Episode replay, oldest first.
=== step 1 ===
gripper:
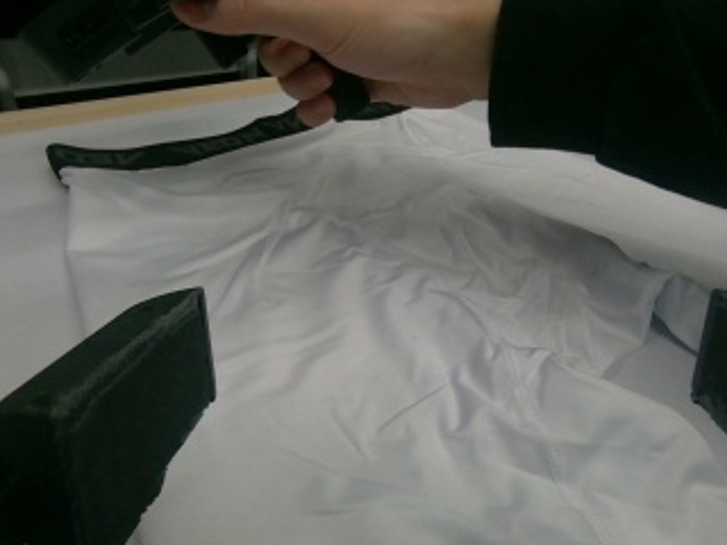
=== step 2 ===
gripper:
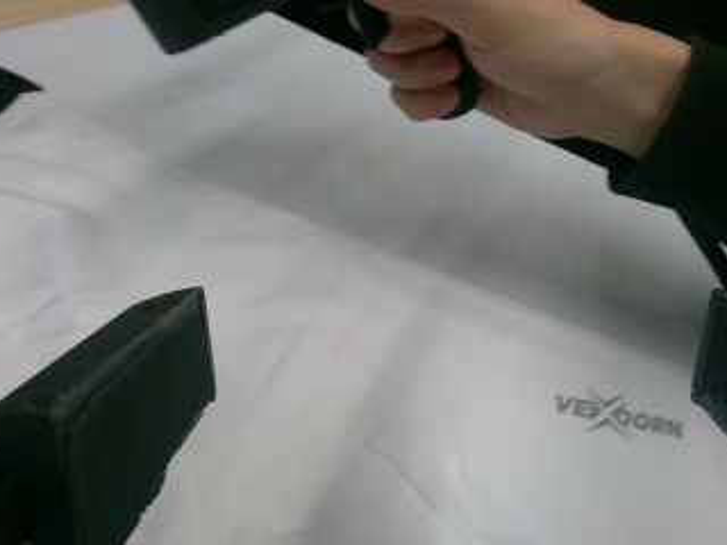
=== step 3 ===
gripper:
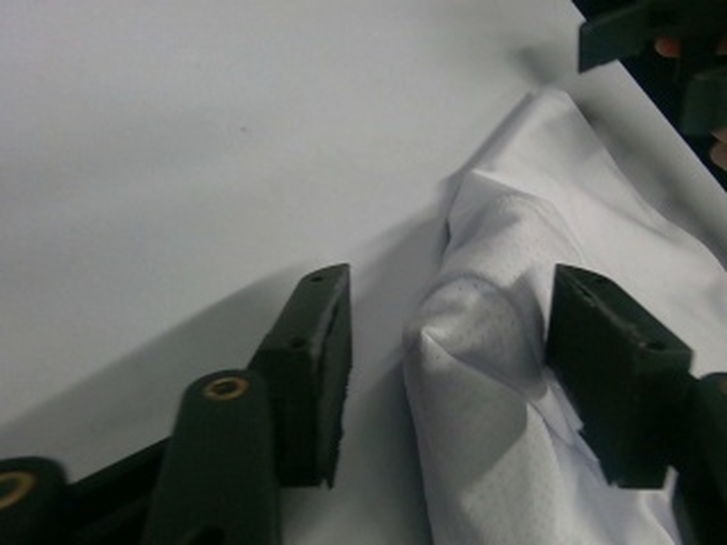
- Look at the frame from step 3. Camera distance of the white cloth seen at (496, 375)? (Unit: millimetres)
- 98 millimeters
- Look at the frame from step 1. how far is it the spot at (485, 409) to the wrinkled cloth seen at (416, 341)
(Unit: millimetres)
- 46 millimeters
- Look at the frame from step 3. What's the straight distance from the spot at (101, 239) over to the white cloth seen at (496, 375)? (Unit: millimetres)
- 80 millimeters
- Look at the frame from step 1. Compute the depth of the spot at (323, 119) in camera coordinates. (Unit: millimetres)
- 273 millimeters
